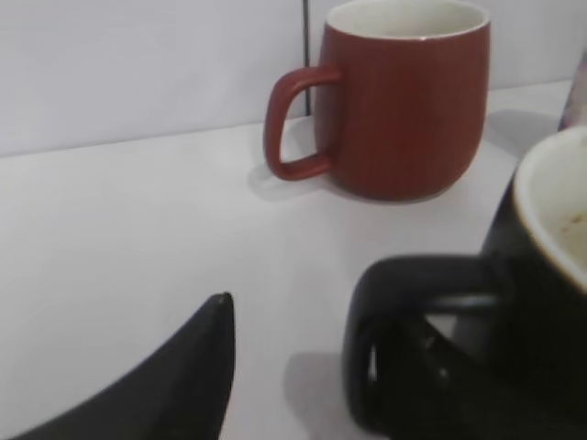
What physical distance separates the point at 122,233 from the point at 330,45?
137mm

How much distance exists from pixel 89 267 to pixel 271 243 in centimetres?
8.4

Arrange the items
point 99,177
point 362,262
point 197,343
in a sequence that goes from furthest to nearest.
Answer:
point 99,177, point 362,262, point 197,343

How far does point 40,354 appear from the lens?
0.170 m

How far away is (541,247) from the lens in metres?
0.088

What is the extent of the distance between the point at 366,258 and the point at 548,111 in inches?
7.97

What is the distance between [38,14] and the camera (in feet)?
0.853

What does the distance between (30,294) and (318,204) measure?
138 mm

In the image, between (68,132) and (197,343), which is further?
(68,132)

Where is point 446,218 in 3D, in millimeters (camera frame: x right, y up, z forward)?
(75, -7, 223)

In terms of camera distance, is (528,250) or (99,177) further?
(99,177)

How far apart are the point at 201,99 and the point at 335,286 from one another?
177 mm

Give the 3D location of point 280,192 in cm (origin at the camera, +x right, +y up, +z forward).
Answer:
(-0.8, 0.7, 24.9)

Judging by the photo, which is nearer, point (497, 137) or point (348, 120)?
point (348, 120)

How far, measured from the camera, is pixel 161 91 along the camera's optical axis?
0.980 ft

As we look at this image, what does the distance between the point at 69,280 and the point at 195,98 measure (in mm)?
153

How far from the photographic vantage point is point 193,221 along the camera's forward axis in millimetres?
231

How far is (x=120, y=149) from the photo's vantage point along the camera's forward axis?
297 mm

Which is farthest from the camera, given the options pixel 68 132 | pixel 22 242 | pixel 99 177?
pixel 68 132

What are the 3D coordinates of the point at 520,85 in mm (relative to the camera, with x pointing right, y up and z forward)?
(177, 92, 355)

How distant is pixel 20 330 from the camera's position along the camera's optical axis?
0.589 ft

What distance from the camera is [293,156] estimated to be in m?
0.280

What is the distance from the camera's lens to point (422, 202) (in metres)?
0.235
